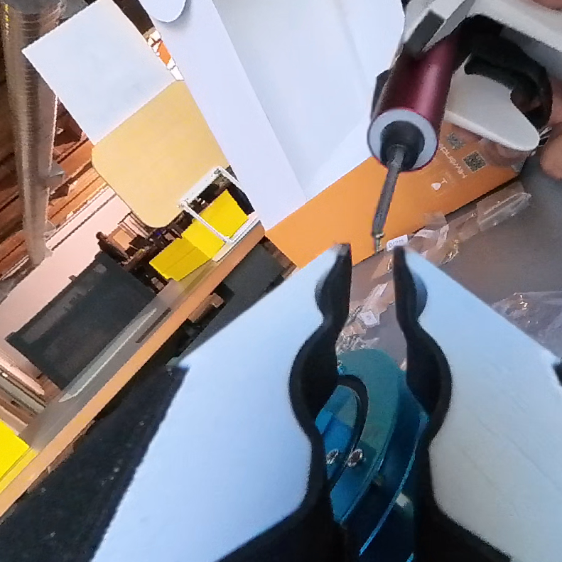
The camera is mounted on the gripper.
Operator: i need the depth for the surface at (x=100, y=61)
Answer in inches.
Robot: About 54.3 inches.
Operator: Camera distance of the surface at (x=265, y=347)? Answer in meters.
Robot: Looks like 0.100 meters.
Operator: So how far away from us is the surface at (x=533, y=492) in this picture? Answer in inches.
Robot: I'd estimate 2.6 inches.
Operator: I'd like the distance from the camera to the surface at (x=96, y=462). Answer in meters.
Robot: It's about 0.081 meters away.
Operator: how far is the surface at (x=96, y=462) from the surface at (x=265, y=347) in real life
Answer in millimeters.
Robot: Close to 31 millimeters.
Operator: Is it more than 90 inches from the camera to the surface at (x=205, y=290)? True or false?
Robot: False.
